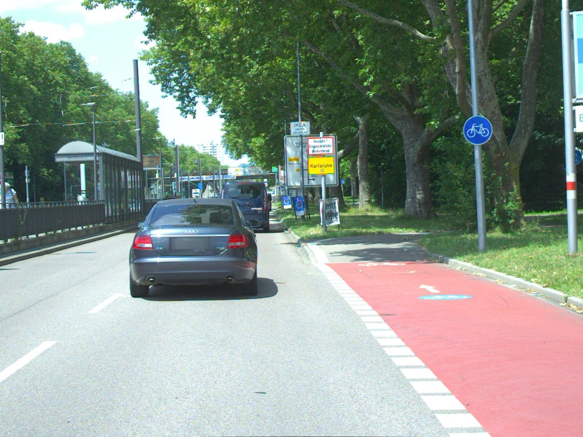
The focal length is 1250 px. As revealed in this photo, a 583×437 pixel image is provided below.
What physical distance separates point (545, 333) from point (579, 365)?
7.72 ft

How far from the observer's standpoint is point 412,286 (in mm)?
19505

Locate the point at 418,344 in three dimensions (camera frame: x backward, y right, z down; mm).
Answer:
(-12271, 1247, 1233)

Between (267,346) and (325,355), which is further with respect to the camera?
(267,346)

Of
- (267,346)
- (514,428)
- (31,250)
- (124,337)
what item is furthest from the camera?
(31,250)

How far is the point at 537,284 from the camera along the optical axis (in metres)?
18.3

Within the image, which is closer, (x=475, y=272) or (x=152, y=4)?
(x=475, y=272)

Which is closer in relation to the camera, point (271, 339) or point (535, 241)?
point (271, 339)

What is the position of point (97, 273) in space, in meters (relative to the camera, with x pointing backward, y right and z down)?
(-23.67, -3.67, 1.03)

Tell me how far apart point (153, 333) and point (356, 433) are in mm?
6040

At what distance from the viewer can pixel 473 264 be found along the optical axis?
23.7 meters

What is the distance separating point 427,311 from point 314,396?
6.43 meters

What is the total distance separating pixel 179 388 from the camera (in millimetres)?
9605

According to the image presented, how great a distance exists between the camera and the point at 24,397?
30.5 ft

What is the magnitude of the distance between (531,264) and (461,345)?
965cm

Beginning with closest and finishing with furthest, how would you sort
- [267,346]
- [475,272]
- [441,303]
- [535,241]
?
[267,346] → [441,303] → [475,272] → [535,241]

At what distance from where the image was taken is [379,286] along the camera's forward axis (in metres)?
19.5

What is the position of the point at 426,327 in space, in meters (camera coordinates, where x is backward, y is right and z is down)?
(-13.69, 1.48, 1.19)

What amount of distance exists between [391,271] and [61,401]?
14741 millimetres

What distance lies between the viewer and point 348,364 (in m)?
10.9

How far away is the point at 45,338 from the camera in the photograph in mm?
12970

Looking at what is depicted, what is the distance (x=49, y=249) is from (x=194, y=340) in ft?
62.6

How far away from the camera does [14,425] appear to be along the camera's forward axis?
8.10m
